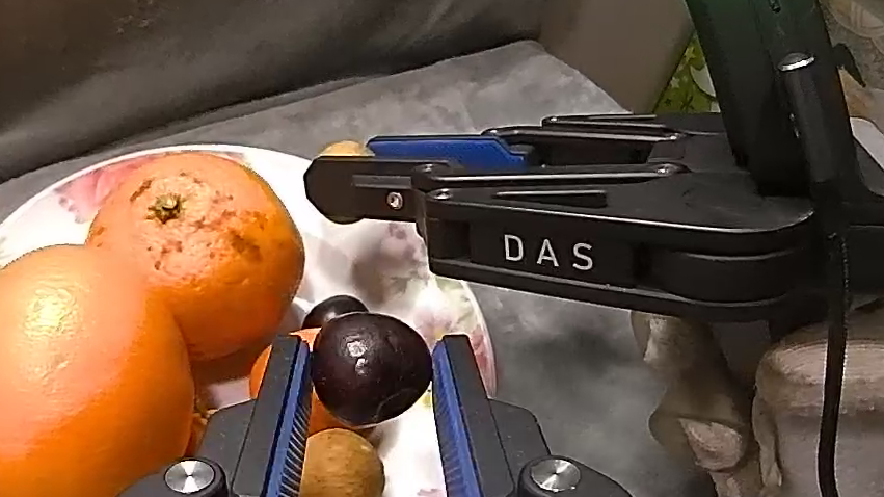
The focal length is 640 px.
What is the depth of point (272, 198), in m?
0.205
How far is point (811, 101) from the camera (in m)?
0.097
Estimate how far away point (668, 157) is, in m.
0.144
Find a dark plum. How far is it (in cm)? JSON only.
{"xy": [371, 368], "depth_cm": 11.7}
